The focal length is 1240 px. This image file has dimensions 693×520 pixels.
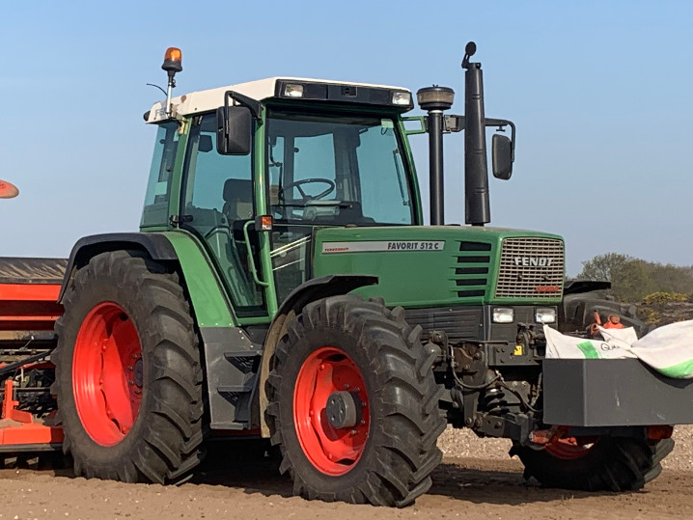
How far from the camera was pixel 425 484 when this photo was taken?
7193 mm

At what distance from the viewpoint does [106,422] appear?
9641mm

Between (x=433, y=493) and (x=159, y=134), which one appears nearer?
(x=433, y=493)

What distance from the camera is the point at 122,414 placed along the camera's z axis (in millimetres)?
9692

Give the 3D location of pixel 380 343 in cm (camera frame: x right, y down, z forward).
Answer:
(20, 49, 728)

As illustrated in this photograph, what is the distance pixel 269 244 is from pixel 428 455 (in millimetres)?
2179

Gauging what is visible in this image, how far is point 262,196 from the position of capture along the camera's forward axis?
8.65m

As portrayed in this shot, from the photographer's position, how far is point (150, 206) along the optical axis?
32.5ft

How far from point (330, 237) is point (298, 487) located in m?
1.80

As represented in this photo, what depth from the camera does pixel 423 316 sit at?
8080 mm

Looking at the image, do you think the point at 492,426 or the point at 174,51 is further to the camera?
the point at 174,51

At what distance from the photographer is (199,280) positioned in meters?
8.96

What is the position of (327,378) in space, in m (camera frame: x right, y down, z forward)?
(-0.12, 0.76, 7.93)

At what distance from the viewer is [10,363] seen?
10658mm

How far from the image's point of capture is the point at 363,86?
30.0 feet

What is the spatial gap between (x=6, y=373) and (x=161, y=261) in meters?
2.23

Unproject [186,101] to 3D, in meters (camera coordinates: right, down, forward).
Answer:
(-1.25, -1.24, 9.62)

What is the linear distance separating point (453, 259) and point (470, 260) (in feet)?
0.38

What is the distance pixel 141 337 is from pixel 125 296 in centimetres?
38

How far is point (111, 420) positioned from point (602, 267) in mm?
31831
